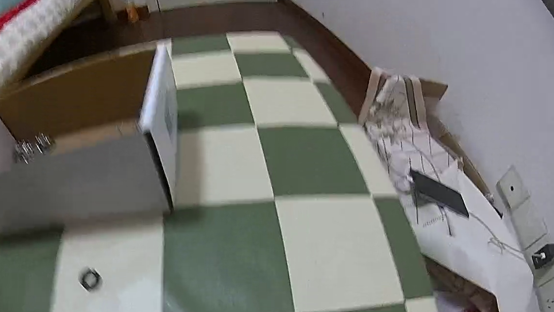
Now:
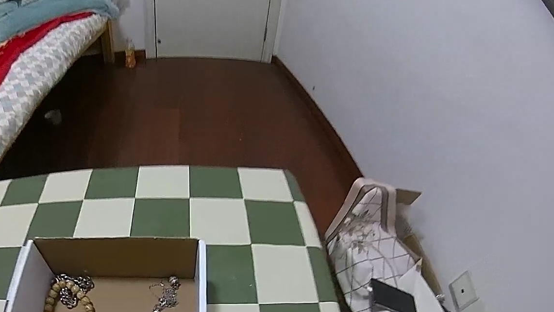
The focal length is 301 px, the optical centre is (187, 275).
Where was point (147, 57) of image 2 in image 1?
[149, 11]
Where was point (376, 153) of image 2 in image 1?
[395, 62]
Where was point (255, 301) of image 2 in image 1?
[251, 122]
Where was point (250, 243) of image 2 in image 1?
[242, 80]
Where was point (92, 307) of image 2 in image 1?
hidden
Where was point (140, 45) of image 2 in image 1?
[141, 1]
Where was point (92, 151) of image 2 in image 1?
hidden
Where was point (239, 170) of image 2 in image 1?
[227, 35]
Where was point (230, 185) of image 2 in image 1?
[217, 45]
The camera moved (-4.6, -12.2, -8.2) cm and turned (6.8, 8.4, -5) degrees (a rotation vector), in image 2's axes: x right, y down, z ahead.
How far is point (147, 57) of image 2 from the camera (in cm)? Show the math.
In image 1: (149, 11)
Lens distortion: too large to triangulate
Estimated depth ~ 172.4 cm
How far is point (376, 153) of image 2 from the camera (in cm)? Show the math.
In image 1: (395, 62)
Lens distortion: too large to triangulate
Estimated depth ~ 88.5 cm
